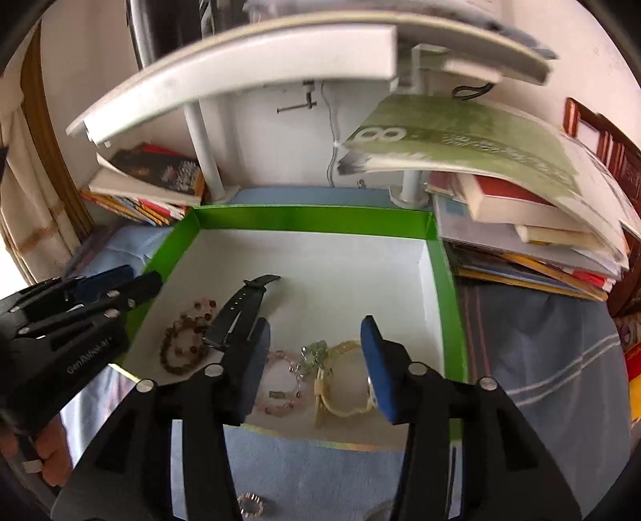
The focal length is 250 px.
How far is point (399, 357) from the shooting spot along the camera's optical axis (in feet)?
0.277

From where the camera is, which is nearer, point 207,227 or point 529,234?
point 529,234

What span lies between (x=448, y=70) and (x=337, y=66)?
75 mm

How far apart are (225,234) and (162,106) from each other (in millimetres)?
188

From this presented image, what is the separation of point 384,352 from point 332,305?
156 millimetres

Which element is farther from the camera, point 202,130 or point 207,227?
point 202,130

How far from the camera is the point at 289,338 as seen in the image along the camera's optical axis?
0.727 ft

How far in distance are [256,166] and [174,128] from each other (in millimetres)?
205

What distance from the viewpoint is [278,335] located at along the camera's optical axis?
224 mm

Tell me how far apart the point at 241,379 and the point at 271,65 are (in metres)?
0.136

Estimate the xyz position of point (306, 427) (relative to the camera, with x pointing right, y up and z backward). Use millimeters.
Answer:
(-8, -129, -160)

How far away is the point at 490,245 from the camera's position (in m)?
0.180

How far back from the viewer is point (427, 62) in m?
0.095

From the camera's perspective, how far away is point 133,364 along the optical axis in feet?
0.573

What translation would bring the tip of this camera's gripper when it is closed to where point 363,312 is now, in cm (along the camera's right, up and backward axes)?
(4.5, -1.4, -10.5)

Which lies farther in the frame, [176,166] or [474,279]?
[176,166]

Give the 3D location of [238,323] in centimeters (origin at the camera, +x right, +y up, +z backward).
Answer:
(-7.0, -5.7, -21.0)

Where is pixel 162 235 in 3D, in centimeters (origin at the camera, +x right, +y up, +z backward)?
(-25.6, 4.2, -35.0)

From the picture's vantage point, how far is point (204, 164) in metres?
0.377

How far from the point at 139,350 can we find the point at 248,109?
15.85 inches

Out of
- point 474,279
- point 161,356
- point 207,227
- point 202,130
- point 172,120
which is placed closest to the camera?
point 161,356

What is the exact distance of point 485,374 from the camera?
16.8cm

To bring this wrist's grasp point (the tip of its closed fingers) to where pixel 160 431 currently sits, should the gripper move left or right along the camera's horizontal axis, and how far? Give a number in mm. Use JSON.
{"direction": "left", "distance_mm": 50}

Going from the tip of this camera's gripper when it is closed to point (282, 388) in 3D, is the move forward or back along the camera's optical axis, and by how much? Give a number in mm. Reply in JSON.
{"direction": "forward", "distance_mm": 57}

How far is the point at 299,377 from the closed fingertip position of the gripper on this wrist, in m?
0.088

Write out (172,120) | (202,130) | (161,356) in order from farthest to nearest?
(172,120) > (202,130) > (161,356)

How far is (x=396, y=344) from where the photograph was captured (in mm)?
92
